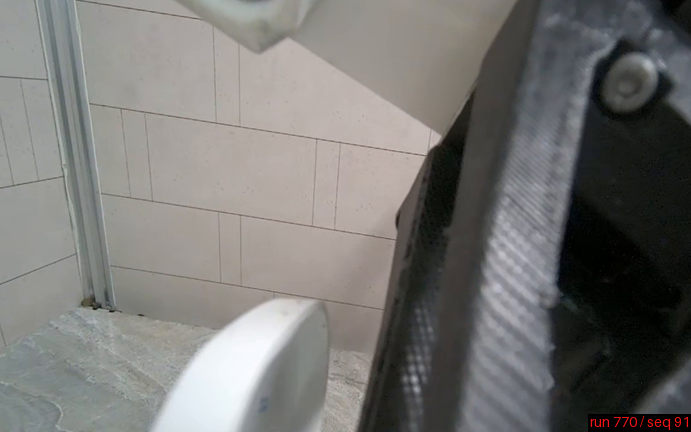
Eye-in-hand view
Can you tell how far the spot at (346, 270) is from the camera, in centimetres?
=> 70.8 centimetres
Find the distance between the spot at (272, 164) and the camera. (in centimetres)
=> 69.1 centimetres
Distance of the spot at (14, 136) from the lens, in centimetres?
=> 65.7 centimetres
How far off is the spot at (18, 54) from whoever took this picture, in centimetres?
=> 65.5 centimetres
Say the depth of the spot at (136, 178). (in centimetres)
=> 74.4 centimetres
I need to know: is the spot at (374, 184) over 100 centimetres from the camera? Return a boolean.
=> False
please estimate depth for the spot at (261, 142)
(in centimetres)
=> 68.8 centimetres
